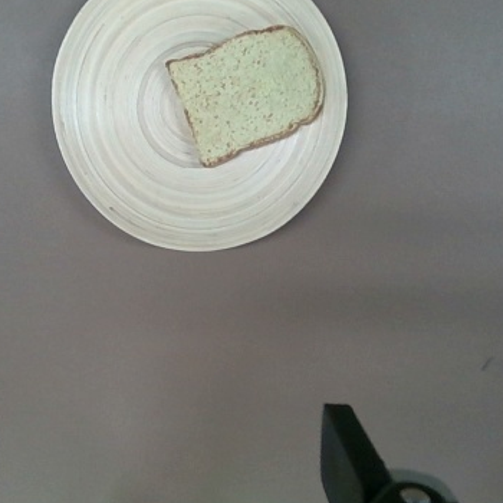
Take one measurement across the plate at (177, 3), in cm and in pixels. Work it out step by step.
Physical size ≈ 29.9 cm
Edge pixels: (52, 100), (347, 100)
Size in the image = 347 - 52 = 295 px
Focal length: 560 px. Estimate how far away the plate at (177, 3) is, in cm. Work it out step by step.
Distance = focal length * physical size / size in the image = 560 * 29.9 / 295 = 56.8 cm
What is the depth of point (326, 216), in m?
0.621
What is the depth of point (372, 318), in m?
0.636
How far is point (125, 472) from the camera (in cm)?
68.2
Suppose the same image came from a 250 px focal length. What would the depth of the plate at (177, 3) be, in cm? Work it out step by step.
Distance = focal length * physical size / size in the image = 250 * 29.9 / 295 = 25.3 cm
